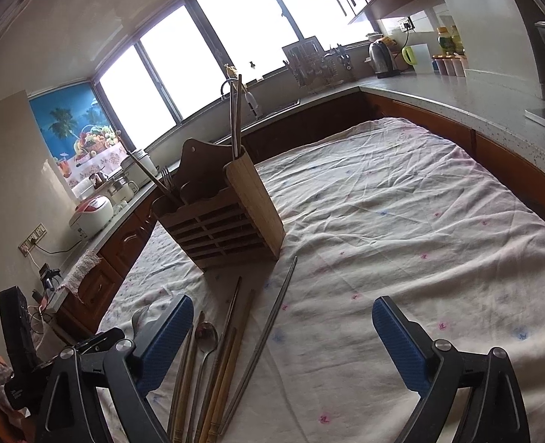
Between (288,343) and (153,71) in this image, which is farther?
(153,71)

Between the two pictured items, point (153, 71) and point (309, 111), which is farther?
point (153, 71)

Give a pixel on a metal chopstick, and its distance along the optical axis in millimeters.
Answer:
[265, 331], 217 millimeters

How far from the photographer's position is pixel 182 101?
187.7 cm

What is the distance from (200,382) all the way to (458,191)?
38.5 centimetres

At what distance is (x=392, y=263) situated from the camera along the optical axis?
211 mm

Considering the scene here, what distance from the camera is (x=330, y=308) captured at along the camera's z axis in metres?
0.21

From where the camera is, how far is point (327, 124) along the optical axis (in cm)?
118.3

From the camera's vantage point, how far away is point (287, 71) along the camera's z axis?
4.819 ft

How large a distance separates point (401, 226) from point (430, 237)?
0.140ft

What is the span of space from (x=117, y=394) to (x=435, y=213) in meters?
0.31

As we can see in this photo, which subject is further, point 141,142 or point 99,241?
point 141,142

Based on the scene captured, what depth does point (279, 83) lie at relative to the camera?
153.3cm

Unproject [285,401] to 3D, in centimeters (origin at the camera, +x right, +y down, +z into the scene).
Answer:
(0.9, 14.7, 14.9)

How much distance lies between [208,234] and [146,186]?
1641 millimetres

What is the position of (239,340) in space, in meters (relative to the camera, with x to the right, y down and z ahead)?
(-0.036, 0.126, 0.221)

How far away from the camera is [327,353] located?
6.72 inches

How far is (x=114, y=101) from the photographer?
1.84 m
